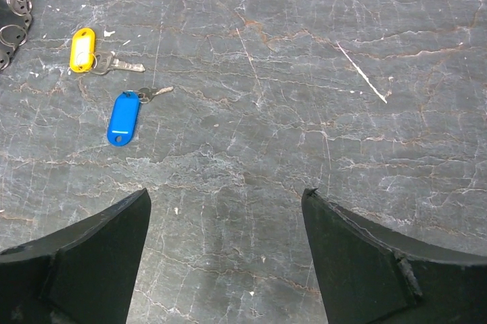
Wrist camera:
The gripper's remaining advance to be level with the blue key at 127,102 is eleven centimetres.
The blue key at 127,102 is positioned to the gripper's left.
